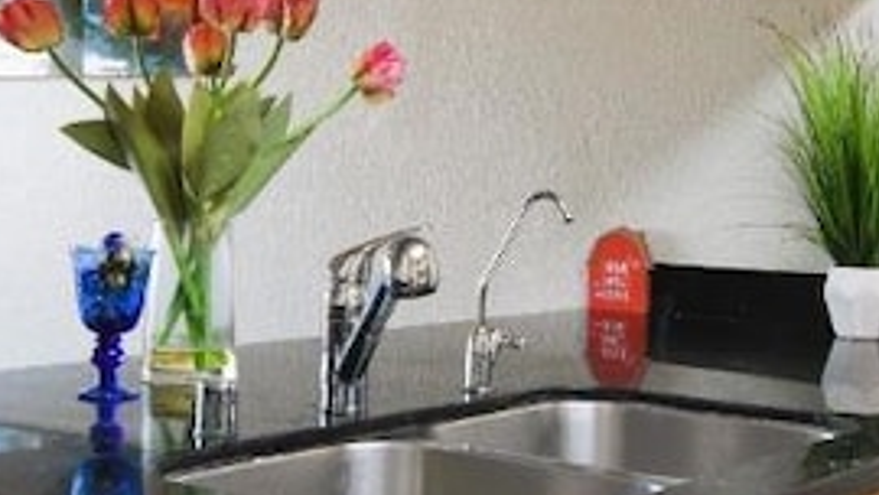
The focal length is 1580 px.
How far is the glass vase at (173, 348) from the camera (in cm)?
182.5
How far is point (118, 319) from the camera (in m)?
1.78
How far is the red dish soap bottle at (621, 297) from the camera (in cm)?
293.8
